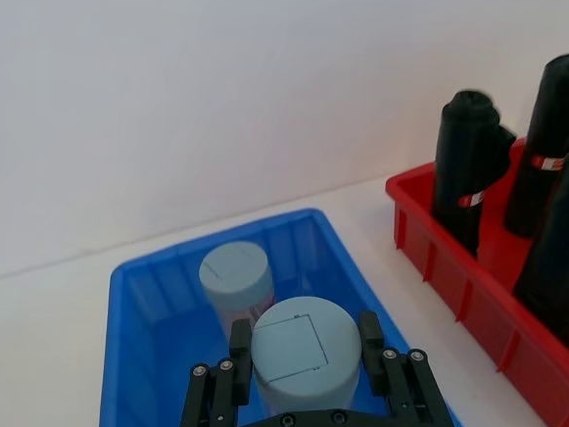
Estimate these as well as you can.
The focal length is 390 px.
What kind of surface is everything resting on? The bins rest on a plain white surface.
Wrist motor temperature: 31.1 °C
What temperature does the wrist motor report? 31.1 °C
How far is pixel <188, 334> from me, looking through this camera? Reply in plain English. 324 mm from the camera.
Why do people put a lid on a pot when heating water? A lid keeps the heat in, so the water boils sooner.
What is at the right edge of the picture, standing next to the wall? A red bin with black cylindrical objects
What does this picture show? A black gripper holds a cylinder with a pale round top over a blue bin that has a similar cylinder in it, while a red bin with black cylindrical objects stands to the right.
